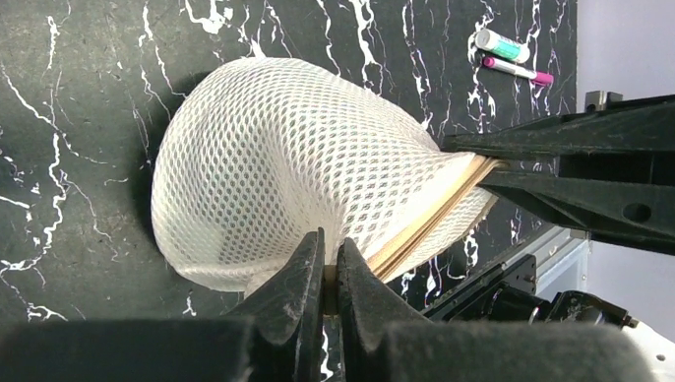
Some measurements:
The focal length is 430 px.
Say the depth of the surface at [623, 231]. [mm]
188 millimetres
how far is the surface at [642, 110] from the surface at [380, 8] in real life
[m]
0.243 metres
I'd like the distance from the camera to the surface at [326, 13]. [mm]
328 millimetres
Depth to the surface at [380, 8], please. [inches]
14.2 inches
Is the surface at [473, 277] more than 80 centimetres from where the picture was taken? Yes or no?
No
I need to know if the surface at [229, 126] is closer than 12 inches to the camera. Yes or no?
Yes
